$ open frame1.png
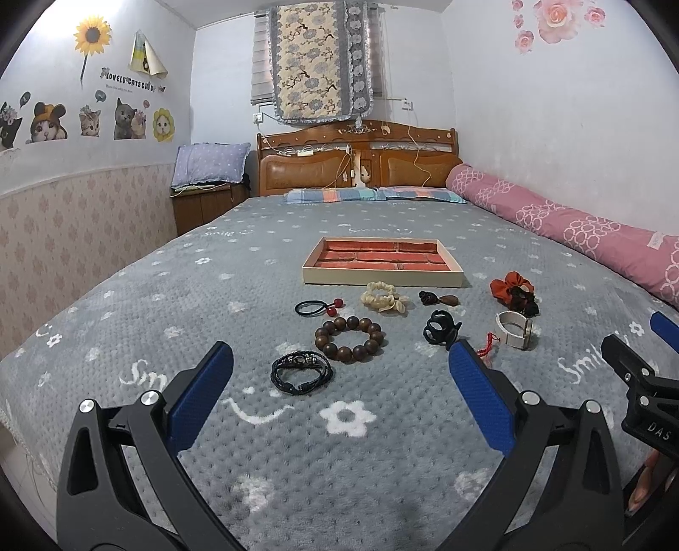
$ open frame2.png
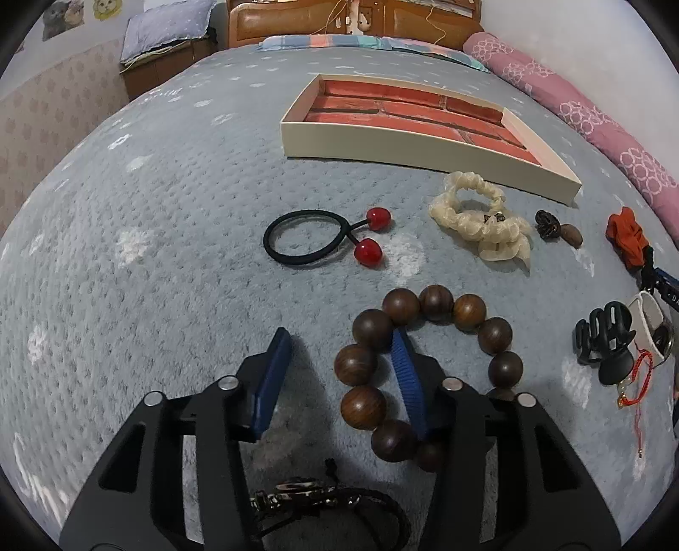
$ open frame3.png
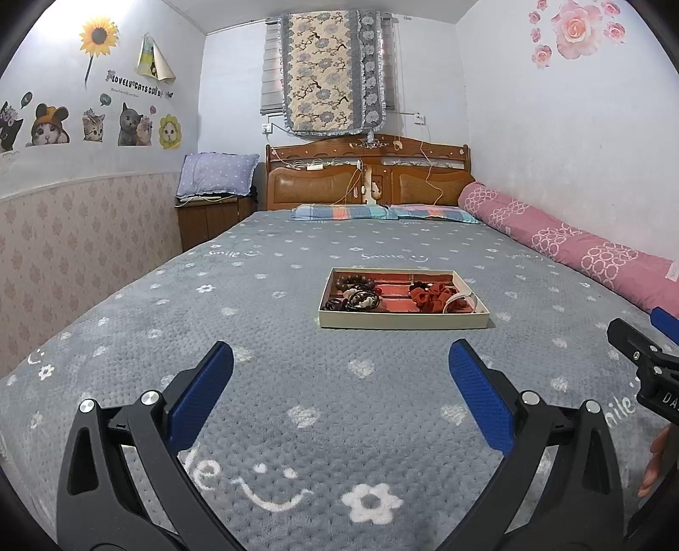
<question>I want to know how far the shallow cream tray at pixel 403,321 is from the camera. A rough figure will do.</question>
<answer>approximately 460 mm</answer>
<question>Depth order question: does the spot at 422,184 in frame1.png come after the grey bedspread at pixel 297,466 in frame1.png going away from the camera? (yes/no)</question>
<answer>yes</answer>
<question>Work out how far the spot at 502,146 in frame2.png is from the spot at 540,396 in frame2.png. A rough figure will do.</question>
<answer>approximately 319 mm</answer>
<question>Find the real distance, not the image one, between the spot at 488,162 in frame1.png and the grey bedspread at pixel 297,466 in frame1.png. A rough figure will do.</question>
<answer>approximately 2110 mm</answer>
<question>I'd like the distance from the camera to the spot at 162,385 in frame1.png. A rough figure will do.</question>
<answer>approximately 239 mm</answer>
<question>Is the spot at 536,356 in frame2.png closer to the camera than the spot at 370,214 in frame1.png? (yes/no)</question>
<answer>yes</answer>
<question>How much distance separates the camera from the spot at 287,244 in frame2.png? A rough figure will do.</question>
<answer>approximately 160 mm</answer>
